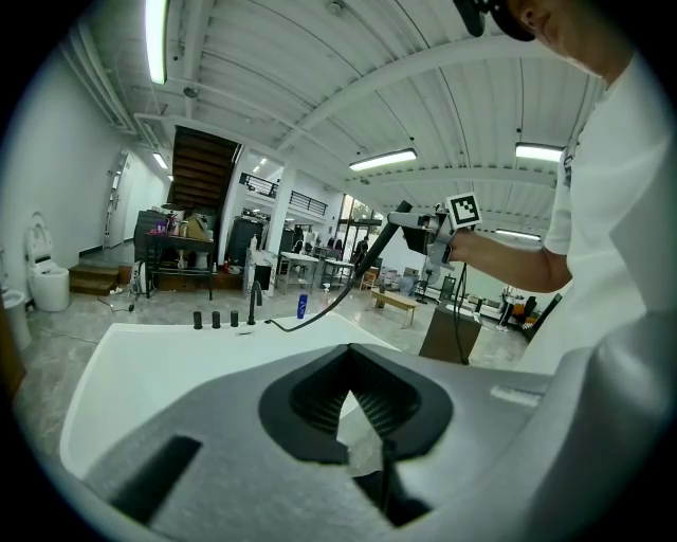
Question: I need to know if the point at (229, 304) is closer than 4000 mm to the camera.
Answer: Yep.

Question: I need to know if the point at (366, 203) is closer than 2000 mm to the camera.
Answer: Nope.

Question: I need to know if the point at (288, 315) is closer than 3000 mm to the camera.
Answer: Yep.

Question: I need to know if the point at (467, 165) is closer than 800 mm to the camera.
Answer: Nope.

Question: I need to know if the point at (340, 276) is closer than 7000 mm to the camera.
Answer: Yep.

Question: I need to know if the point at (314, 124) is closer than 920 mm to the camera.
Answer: Nope.

